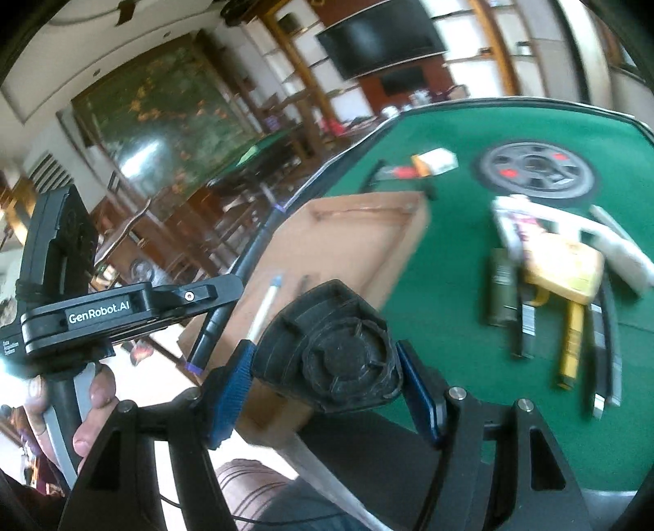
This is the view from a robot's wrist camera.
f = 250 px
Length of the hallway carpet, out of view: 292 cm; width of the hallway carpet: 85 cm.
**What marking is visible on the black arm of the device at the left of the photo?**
The arm bears the word "GenRobot" in white lettering.

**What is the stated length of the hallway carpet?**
292 cm

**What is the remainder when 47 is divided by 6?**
The remainder is 5.

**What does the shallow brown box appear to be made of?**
The shallow brown box appears to be made of cardboard.

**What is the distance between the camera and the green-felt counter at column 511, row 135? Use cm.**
The green-felt counter at column 511, row 135 sits about 32 centimeters away.

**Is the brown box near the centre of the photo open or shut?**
It is open.

